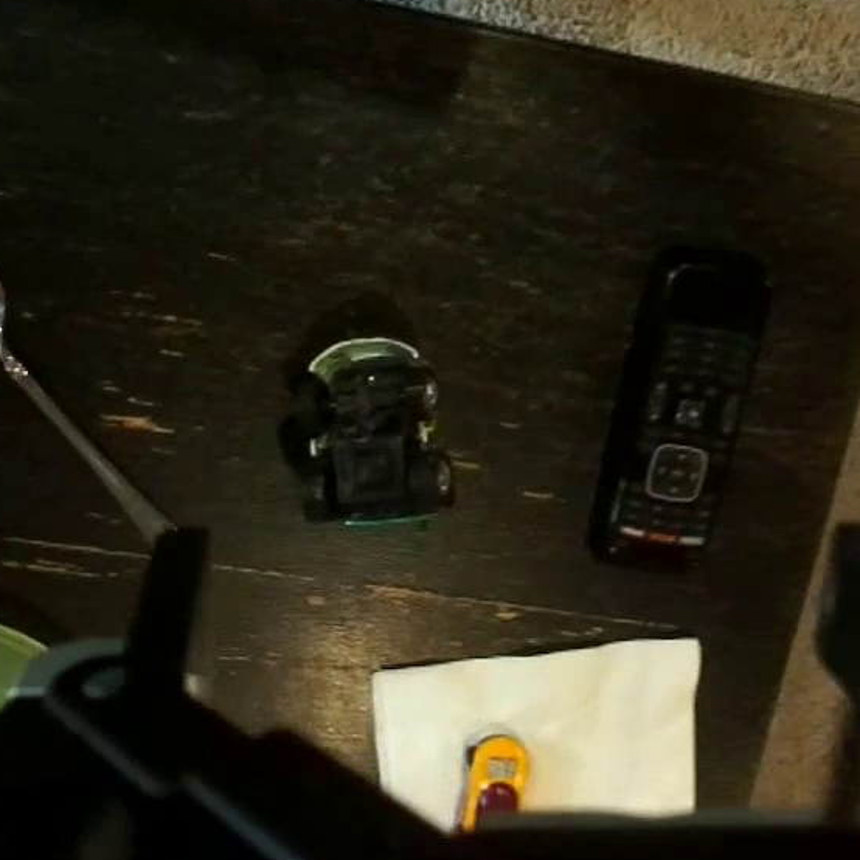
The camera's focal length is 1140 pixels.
Input: Give me the width of the toy car at 373,468, please.
Output: 6.6 cm
Input: is the black remote at 705,301 thinner than 9 cm across
(yes/no)
Output: Yes
Input: Give me a length estimate for the black remote at 705,301.
Output: 14.8 cm
Input: Let me check the distance from the black remote at 705,301 to the toy car at 373,468.
Output: 16.9 cm
Input: From the camera, how far is the toy car at 373,468?
Output: 48.7 cm
